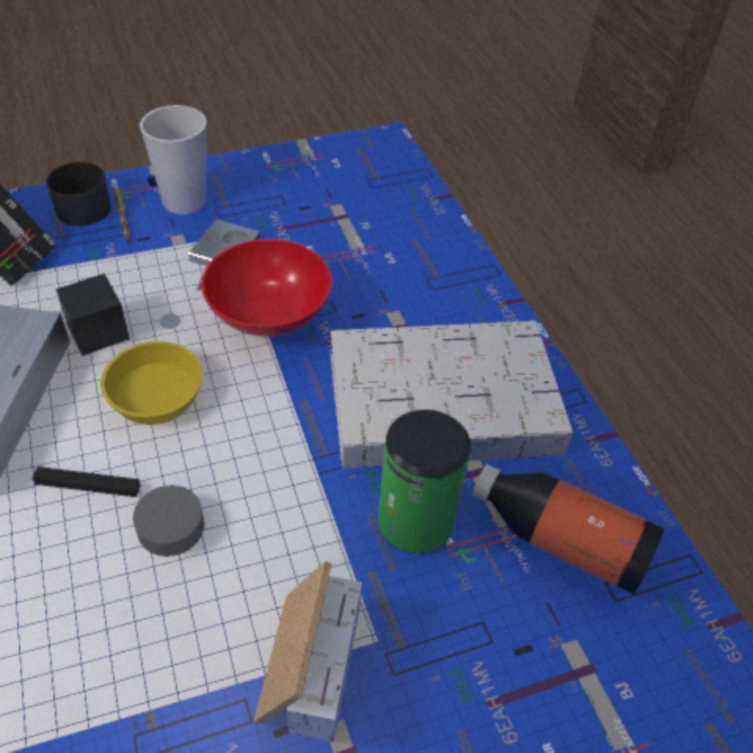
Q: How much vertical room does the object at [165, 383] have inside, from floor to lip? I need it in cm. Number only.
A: 2.0
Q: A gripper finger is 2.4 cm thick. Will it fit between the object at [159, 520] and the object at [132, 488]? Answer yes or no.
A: No.
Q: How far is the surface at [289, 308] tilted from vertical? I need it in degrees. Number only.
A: 88
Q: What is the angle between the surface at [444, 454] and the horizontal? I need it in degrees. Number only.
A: 0
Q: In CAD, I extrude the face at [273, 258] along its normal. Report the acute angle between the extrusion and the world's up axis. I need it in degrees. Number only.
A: 60
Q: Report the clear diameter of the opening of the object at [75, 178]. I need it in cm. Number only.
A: 6.5
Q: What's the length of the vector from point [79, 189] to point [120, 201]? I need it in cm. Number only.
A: 6.0
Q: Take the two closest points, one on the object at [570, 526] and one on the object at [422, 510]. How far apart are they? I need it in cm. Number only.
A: 1.6
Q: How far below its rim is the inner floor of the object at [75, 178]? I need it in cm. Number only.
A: 4.2
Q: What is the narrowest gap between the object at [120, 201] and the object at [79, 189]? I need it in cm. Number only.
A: 0.7
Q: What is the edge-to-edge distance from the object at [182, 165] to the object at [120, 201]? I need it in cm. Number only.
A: 4.5
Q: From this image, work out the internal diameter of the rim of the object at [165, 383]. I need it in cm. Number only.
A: 9.0
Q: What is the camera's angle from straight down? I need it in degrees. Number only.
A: 41
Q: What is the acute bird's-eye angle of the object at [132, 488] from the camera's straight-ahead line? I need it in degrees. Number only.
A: 87
